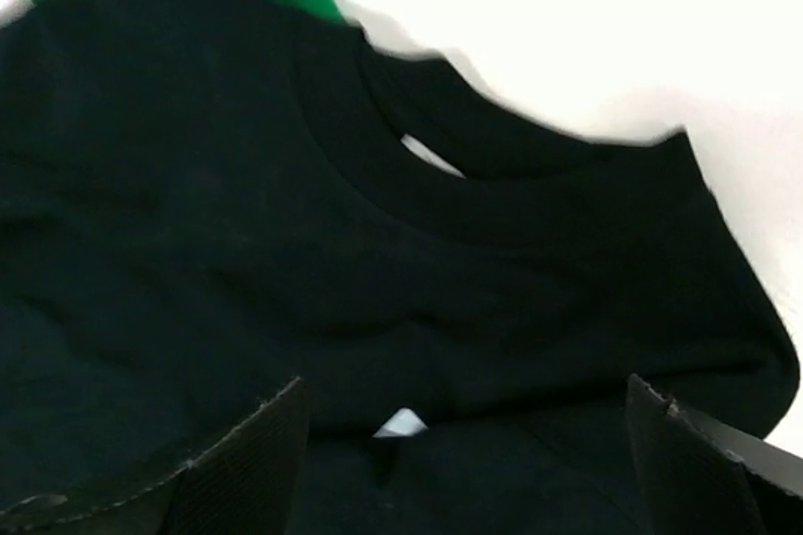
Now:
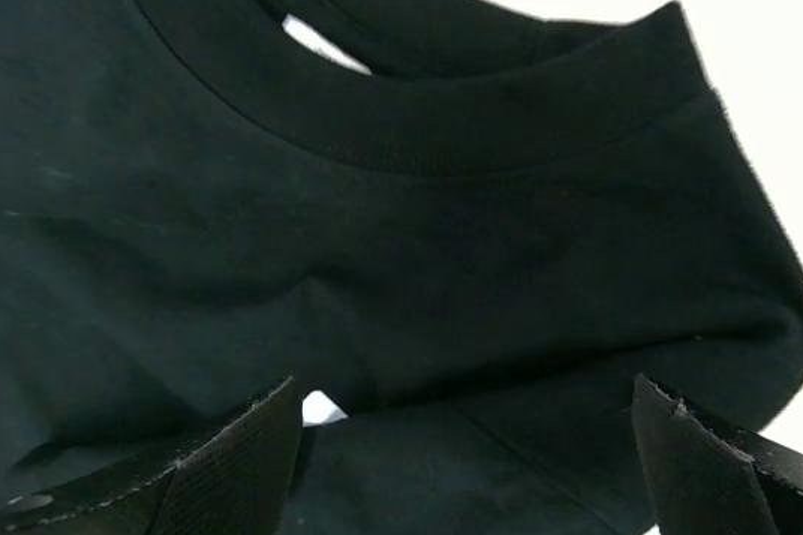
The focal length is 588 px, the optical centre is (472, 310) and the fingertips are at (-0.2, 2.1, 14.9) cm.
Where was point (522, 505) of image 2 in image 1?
[562, 497]
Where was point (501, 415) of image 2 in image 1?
[545, 429]
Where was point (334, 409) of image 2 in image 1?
[418, 422]
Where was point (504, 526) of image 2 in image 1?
[546, 514]
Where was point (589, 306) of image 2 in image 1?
[617, 348]
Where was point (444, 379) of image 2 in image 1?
[507, 400]
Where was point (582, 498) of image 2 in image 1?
[609, 493]
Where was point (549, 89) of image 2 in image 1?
[591, 189]
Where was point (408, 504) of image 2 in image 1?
[469, 498]
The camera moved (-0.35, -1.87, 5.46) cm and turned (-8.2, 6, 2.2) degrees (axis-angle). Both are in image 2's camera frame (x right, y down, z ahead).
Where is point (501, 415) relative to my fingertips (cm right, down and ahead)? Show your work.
In image 1: (545, 429)
Lens distortion: small
With the camera's turn undone = (545, 429) rotated by (8.2, -6, -2.2) degrees = (485, 341)
Parallax in y = 341 - 415 = -74 px
Pixels from centre = 341 - 310 = 31 px
Depth = (focal length * move down - pixels from centre * move ahead) / parallax = (588 * (-1.87) - 31 * 5.46) / (-74) = (-1099.56 - 169.26) / (-74) = -1268.82 / (-74) = 17.1 cm
Right of the camera = (x - centre x) * depth / focal length = (501 - 472) * 17.1 / 588 = 0.8 cm
Down from the camera = (y - centre y) * depth / focal length = (415 - 310) * 17.1 / 588 = 3.1 cm
From the fingertips = (right, down, depth) - fingertips = (0.8, 3.1, 17.1) - (-0.2, 2.1, 14.9) = (1.0, 1.0, 2.2) cm
Between the fingers? no
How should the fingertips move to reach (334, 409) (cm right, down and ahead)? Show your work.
In image 1: (418, 422)
Lens distortion: small
With the camera's turn undone = (418, 422) rotated by (8.2, -6, -2.2) degrees = (359, 341)
Parallax in y = 341 - 409 = -68 px
Pixels from centre = 341 - 310 = 31 px
Depth = (focal length * move down - pixels from centre * move ahead) / parallax = (588 * (-1.87) - 31 * 5.46) / (-68) = (-1099.56 - 169.26) / (-68) = -1268.82 / (-68) = 18.7 cm
Right of the camera = (x - centre x) * depth / focal length = (334 - 472) * 18.7 / 588 = -4.4 cm
Down from the camera = (y - centre y) * depth / focal length = (409 - 310) * 18.7 / 588 = 3.1 cm
From the fingertips = (right, down, depth) - fingertips = (-4.4, 3.1, 18.7) - (-0.2, 2.1, 14.9) = (-4.2, 1.0, 3.8) cm
Between the fingers? no
